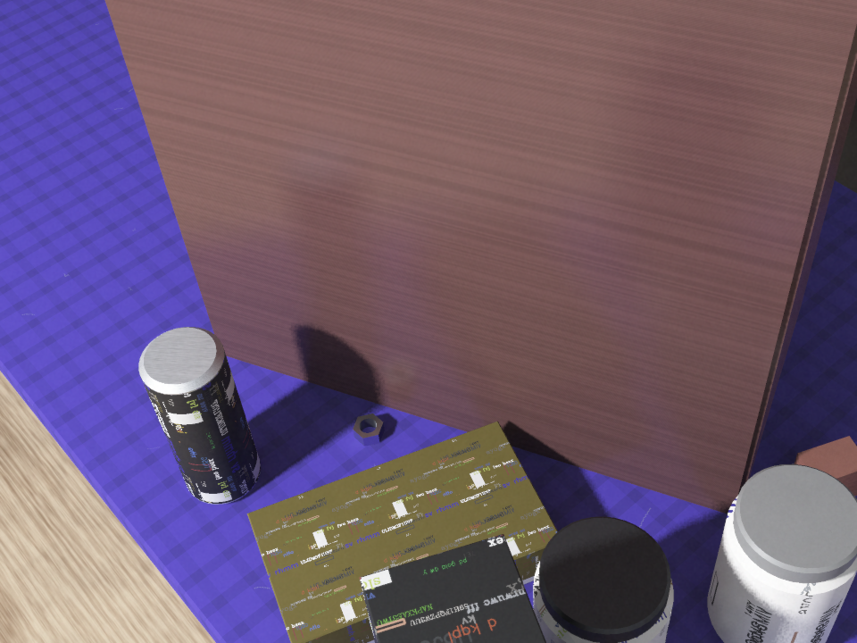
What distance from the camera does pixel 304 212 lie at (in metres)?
0.710

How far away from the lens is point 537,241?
2.112 ft

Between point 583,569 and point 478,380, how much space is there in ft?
0.556

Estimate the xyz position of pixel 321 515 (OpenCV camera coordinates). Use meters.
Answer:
(-0.068, 0.124, 0.740)

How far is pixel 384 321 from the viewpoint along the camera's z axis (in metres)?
0.761

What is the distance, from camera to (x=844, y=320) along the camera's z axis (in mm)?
862

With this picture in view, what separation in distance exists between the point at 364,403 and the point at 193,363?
0.173 meters

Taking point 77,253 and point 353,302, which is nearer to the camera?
point 353,302

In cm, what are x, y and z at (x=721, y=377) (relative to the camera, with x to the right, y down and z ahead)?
(16.9, 3.2, 66.5)

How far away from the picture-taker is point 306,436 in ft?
2.715

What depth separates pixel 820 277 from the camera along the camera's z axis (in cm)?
89.1

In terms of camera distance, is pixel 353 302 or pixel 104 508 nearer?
pixel 353 302

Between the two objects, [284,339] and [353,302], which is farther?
[284,339]

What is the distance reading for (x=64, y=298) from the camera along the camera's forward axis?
932 millimetres

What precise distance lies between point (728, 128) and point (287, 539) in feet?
1.236

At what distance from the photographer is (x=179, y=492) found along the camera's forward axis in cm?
80.4

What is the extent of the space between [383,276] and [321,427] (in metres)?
0.156

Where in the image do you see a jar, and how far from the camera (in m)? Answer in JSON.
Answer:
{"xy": [785, 558], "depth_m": 0.611}

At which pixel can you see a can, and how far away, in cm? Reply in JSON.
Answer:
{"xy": [201, 413], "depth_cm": 71.4}
